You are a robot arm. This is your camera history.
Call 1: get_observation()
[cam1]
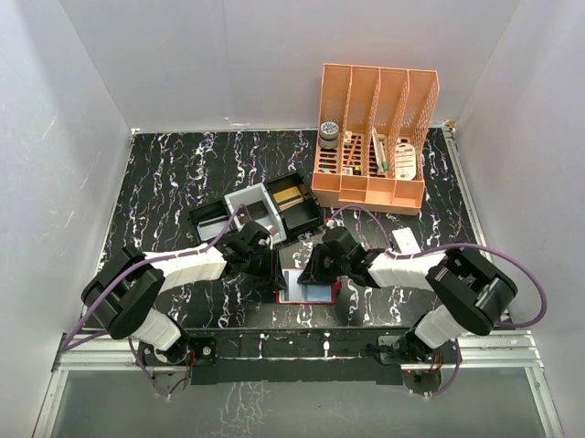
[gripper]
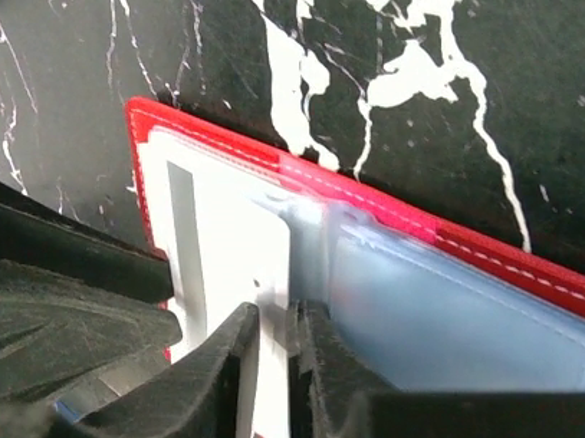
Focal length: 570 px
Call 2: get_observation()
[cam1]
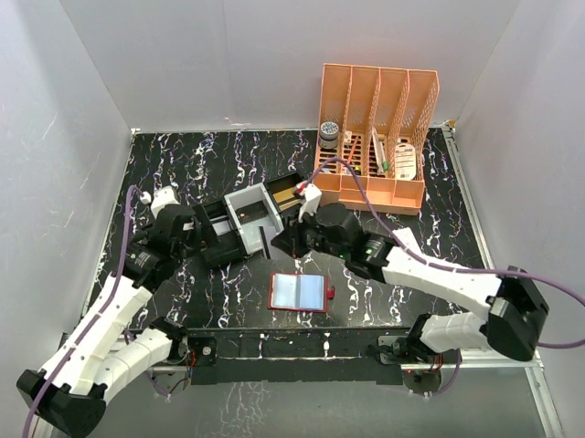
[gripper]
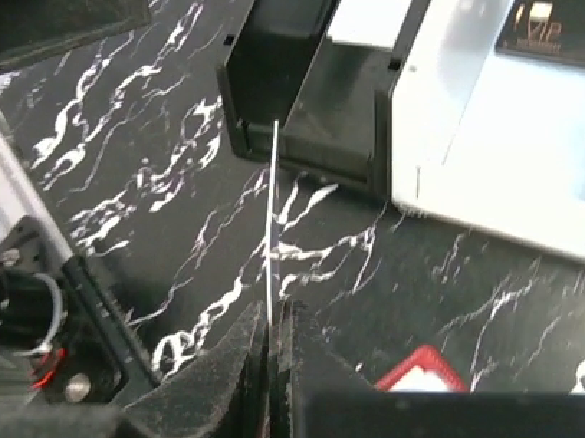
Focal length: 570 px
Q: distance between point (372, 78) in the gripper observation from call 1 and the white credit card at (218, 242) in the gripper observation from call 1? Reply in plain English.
Between point (372, 78) in the gripper observation from call 1 and the white credit card at (218, 242) in the gripper observation from call 1, the distance is 6.7 centimeters.
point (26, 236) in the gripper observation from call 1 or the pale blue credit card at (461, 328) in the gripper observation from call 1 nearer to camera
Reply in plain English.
Of point (26, 236) in the gripper observation from call 1 and the pale blue credit card at (461, 328) in the gripper observation from call 1, the lower depth value goes to the pale blue credit card at (461, 328) in the gripper observation from call 1.
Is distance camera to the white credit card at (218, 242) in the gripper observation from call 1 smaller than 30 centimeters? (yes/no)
yes
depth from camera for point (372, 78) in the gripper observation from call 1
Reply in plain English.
The scene depth at point (372, 78) in the gripper observation from call 1 is 11.4 centimeters.
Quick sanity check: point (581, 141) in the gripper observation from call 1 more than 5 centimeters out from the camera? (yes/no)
yes
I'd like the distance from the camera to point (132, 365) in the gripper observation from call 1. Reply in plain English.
The estimated depth of point (132, 365) in the gripper observation from call 1 from the camera is 25.9 centimeters.
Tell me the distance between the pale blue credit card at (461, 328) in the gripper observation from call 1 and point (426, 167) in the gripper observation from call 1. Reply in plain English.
Between the pale blue credit card at (461, 328) in the gripper observation from call 1 and point (426, 167) in the gripper observation from call 1, the distance is 3.3 centimeters.
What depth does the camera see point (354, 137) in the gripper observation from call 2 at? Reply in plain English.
Along the camera's viewing axis, point (354, 137) in the gripper observation from call 2 is 37.6 centimeters out.
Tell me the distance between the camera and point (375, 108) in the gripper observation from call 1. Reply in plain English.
In camera coordinates, point (375, 108) in the gripper observation from call 1 has a depth of 11.6 centimeters.
